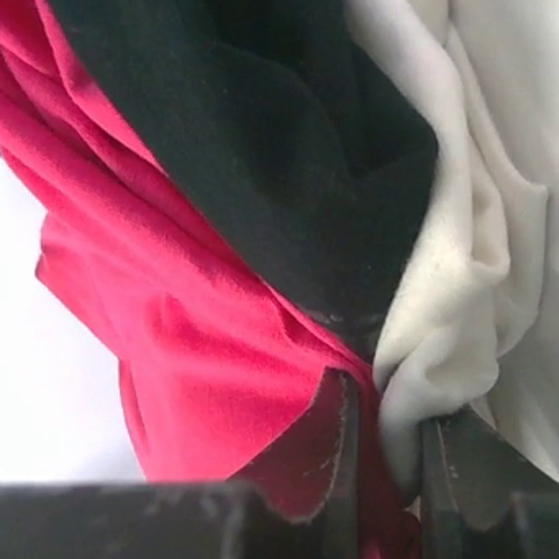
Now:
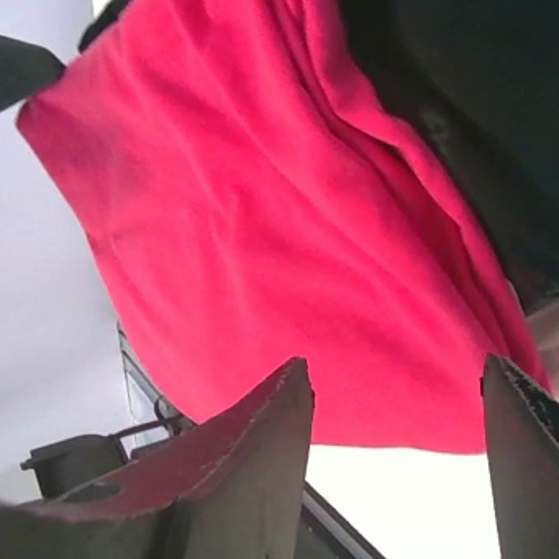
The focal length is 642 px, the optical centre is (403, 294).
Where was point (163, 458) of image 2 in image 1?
on the gripper
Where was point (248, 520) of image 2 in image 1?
on the gripper
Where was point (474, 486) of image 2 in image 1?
out of view
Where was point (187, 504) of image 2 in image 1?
on the gripper
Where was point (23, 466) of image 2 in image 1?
out of view
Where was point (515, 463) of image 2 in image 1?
on the gripper
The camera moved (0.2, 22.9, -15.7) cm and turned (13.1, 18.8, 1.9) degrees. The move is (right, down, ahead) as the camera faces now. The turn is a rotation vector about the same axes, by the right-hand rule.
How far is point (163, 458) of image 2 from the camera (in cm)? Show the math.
Match in image 1: it moves with the camera, so can't triangulate
Estimated depth ~ 8.8 cm
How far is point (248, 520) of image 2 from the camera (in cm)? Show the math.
Match in image 1: it moves with the camera, so can't triangulate
Estimated depth ~ 8.7 cm
